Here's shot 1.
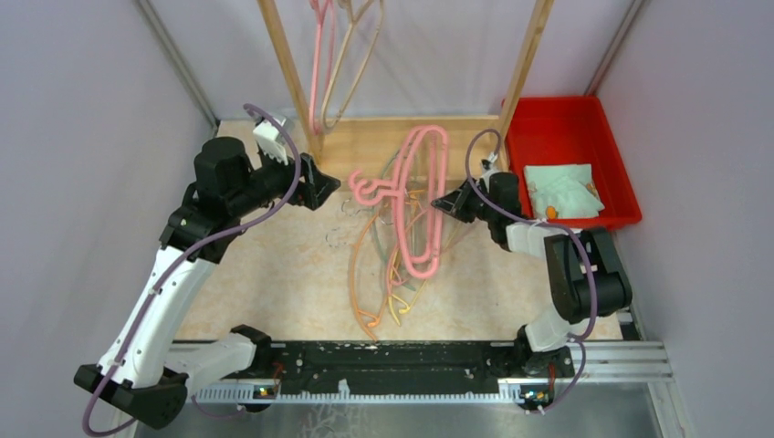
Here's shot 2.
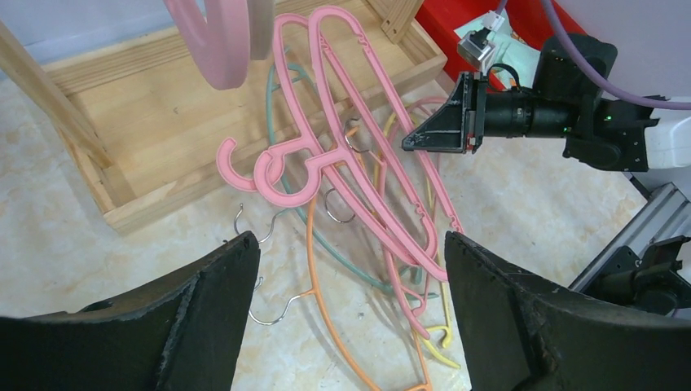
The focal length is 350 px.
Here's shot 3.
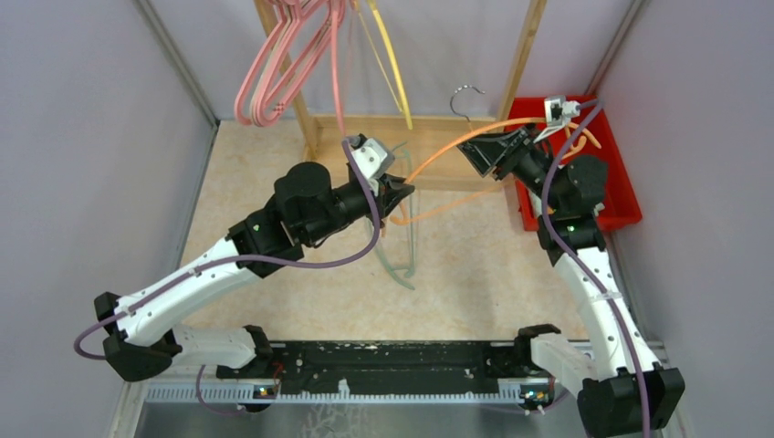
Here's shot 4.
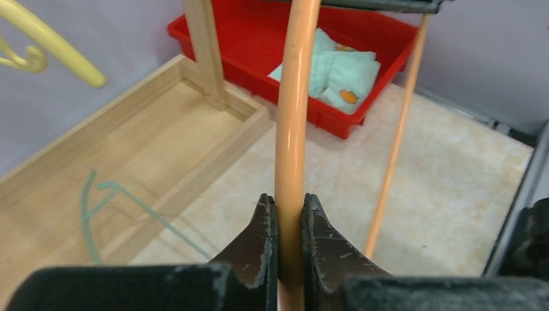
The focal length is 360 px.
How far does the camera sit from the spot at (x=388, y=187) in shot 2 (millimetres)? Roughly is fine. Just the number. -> 553
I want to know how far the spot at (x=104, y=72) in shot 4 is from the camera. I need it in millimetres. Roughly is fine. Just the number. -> 708
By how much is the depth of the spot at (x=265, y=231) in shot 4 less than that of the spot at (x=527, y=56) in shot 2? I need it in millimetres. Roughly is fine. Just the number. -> 606
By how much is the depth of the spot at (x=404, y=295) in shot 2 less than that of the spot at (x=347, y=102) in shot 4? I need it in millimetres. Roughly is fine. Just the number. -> 186
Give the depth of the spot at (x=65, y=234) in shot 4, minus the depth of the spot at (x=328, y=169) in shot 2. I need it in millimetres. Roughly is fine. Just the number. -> 112
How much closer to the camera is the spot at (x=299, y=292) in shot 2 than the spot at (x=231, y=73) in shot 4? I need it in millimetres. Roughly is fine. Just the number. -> 218
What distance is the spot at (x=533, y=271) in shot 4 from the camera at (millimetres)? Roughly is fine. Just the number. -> 417
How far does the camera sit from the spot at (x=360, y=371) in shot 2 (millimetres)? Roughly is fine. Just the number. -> 433
